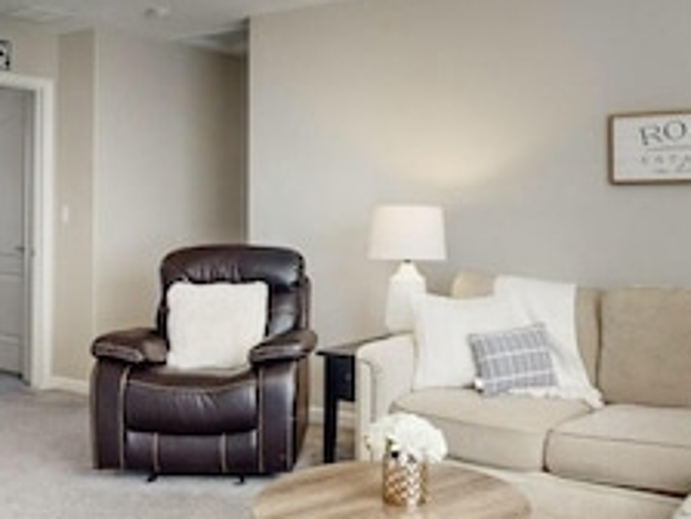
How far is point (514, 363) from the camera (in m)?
3.689
